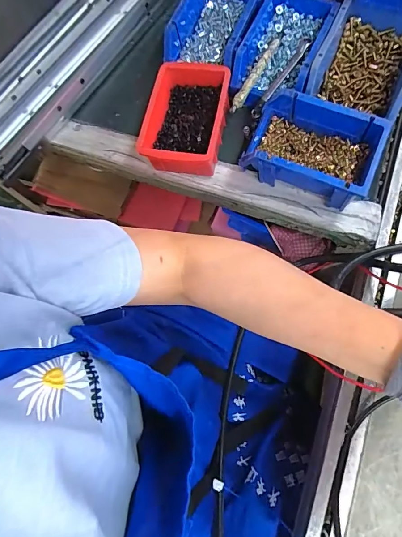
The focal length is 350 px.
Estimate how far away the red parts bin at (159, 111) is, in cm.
46.9
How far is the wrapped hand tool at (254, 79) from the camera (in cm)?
47.5
